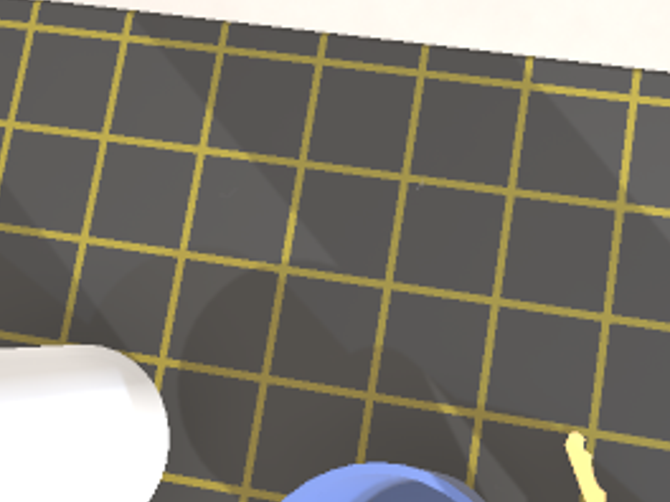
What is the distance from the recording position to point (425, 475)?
1.050 feet

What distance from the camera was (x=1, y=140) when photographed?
44.4 centimetres

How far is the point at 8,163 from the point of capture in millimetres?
442

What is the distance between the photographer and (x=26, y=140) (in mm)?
441

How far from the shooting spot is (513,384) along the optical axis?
0.390m

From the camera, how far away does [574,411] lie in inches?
15.13
